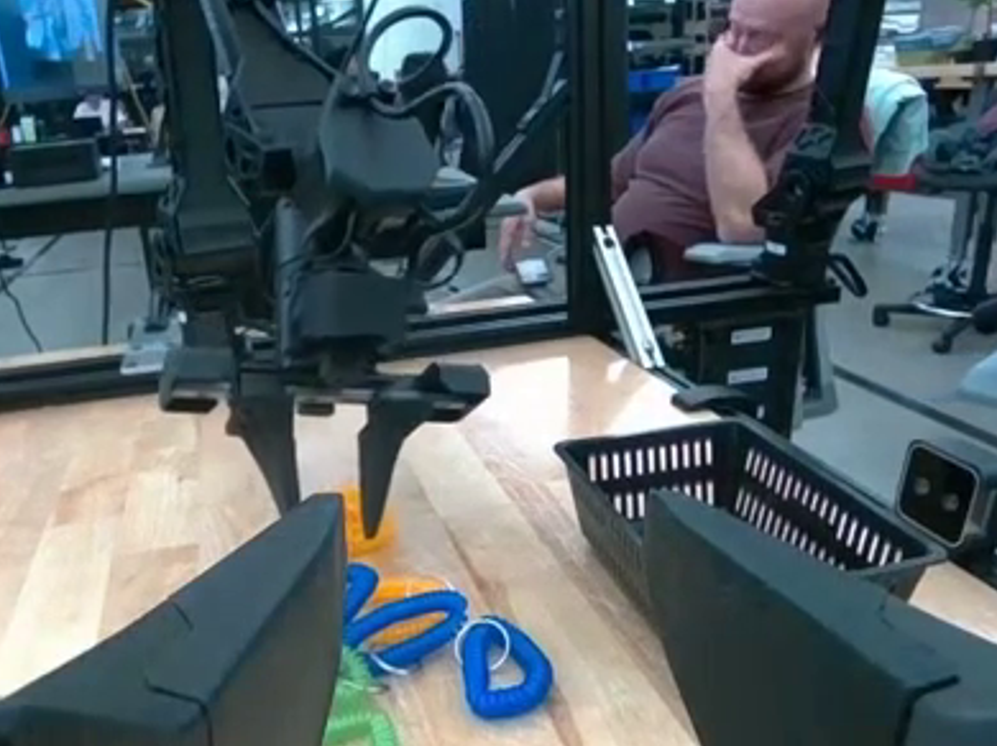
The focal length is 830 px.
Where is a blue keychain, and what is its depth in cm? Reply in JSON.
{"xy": [497, 701], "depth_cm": 33.1}
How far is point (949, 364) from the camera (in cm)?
302.9
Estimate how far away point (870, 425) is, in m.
2.561
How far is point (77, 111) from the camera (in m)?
1.268
